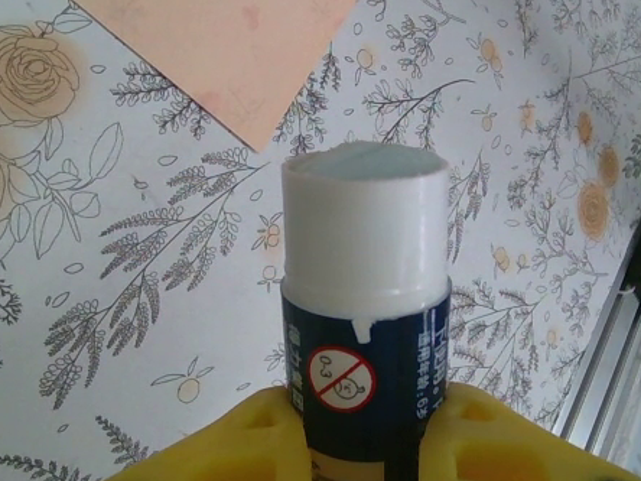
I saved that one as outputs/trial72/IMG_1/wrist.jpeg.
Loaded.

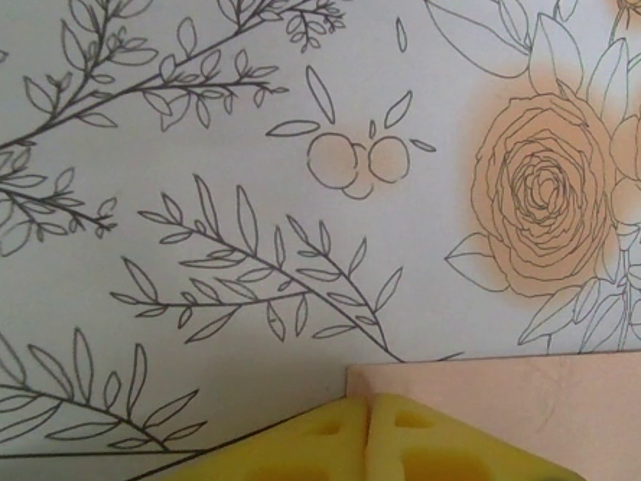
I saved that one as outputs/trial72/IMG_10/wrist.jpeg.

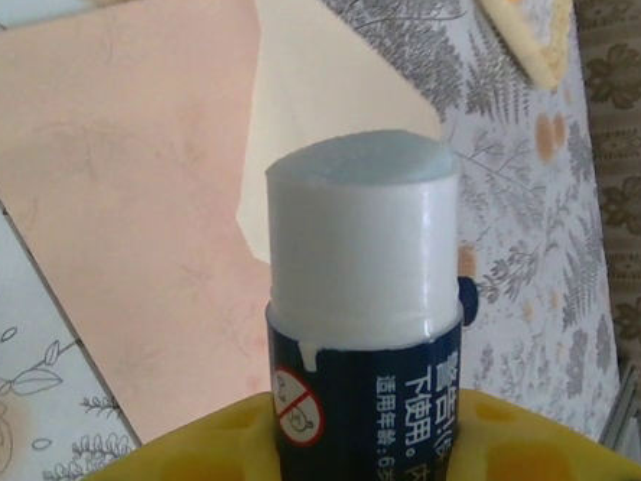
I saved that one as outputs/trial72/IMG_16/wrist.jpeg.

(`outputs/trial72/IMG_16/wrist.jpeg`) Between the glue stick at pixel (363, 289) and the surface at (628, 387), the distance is 69.6 centimetres.
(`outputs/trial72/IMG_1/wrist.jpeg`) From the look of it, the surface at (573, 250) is 35.2 centimetres from the camera.
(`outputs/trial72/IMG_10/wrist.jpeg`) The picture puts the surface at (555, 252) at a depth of 11.3 centimetres.
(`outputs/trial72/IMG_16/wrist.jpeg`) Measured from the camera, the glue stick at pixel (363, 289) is 6.1 centimetres away.
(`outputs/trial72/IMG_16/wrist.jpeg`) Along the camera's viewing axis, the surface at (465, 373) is 32.8 centimetres out.
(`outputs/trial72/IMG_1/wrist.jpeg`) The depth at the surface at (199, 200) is 20.7 centimetres.
